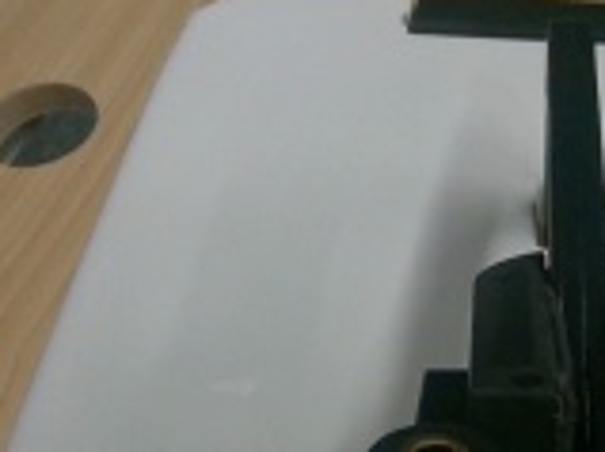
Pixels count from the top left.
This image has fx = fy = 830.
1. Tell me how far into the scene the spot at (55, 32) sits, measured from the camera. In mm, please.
439 millimeters
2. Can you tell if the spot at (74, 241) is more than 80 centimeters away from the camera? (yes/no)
no
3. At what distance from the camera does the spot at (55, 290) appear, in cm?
34.6 centimeters
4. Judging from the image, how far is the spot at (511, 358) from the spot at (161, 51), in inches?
14.3 inches
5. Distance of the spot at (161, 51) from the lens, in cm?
42.1 centimeters
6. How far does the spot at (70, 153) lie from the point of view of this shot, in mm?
400 millimeters
